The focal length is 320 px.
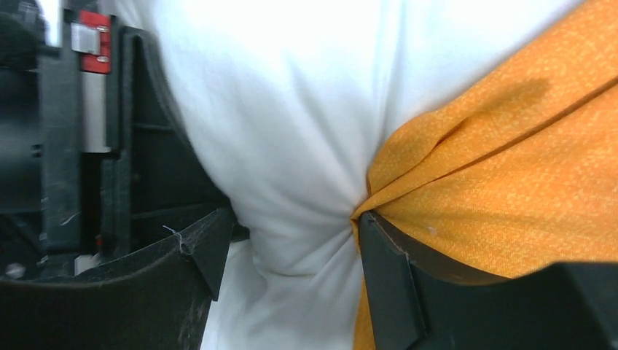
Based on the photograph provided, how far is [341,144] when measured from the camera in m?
0.123

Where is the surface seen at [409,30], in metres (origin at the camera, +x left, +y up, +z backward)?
(-0.034, 0.051, -0.108)

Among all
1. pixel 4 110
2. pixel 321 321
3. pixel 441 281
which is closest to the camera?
pixel 441 281

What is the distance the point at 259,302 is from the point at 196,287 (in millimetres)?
59

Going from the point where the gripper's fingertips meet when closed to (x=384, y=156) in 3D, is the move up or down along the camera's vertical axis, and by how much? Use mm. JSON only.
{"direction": "up", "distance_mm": 26}

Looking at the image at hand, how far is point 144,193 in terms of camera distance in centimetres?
13.5

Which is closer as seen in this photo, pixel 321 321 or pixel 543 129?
pixel 543 129

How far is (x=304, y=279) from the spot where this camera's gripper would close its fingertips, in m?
0.031

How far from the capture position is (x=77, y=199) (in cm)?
10.8

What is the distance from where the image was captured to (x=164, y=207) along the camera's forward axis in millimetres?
139

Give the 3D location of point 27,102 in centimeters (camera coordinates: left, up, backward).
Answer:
(10.1, 2.7, -11.1)

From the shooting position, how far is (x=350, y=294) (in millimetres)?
143

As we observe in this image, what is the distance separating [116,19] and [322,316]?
14.6 centimetres

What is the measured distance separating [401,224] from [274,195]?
55 mm

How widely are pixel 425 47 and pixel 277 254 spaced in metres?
0.105

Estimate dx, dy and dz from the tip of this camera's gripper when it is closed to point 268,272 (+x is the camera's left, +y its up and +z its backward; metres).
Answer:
(0.013, -0.029, -0.008)

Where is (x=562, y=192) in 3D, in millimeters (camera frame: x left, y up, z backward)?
(-90, -5, -112)

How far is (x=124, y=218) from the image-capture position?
12.2cm

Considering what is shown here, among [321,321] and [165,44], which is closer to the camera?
[165,44]

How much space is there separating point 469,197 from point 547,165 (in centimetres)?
2.9

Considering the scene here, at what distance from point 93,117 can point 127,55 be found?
0.088ft

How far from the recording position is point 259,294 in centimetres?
15.7

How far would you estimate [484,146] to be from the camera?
0.114 metres

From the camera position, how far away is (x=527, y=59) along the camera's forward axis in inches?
4.01

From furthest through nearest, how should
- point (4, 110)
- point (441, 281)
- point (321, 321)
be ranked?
point (321, 321)
point (4, 110)
point (441, 281)

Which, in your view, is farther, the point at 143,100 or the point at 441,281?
the point at 143,100

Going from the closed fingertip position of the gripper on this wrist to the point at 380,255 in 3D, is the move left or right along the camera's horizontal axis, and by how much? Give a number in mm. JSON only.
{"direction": "right", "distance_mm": 32}
